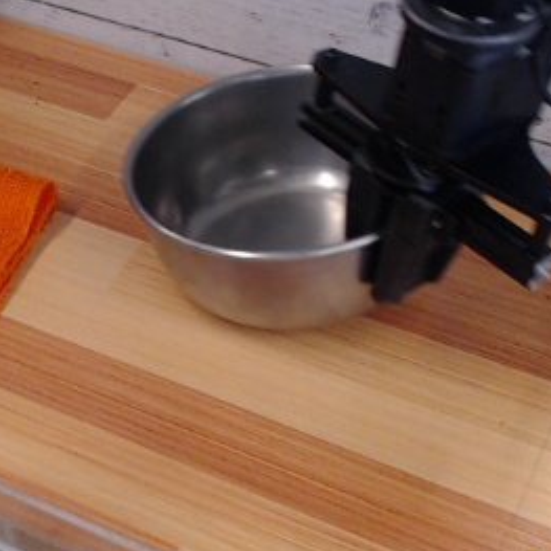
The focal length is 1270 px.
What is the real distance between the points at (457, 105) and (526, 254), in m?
0.051
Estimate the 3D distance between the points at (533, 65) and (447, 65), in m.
0.034
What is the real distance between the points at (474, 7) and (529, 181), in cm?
5.9
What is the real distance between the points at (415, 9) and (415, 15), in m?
0.003
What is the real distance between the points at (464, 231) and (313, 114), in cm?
6.9
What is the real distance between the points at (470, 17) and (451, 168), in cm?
4.9
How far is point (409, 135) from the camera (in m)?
0.392
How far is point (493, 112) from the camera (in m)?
0.385
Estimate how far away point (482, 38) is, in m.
0.352
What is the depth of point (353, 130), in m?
0.423
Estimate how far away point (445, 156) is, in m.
0.385
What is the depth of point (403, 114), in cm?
39.0
